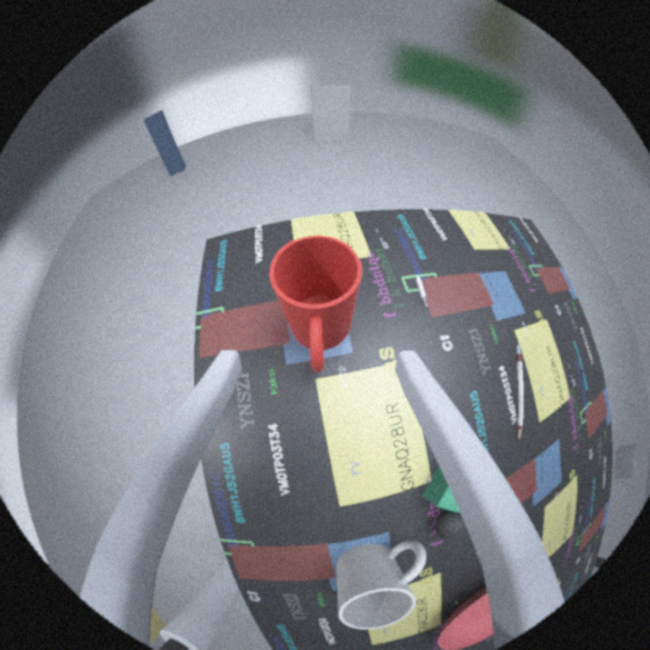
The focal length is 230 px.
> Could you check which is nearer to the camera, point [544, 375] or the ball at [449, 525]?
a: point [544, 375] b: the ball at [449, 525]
b: the ball at [449, 525]
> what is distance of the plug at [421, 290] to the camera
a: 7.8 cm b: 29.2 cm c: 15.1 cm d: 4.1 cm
b: 29.2 cm
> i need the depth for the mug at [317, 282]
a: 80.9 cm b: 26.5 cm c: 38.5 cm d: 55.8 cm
b: 26.5 cm
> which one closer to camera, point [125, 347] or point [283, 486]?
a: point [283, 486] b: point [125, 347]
a: point [283, 486]
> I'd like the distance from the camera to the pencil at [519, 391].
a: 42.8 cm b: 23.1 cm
b: 23.1 cm
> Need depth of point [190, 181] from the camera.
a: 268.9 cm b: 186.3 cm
b: 186.3 cm
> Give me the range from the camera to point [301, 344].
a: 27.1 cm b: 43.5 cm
a: 27.1 cm
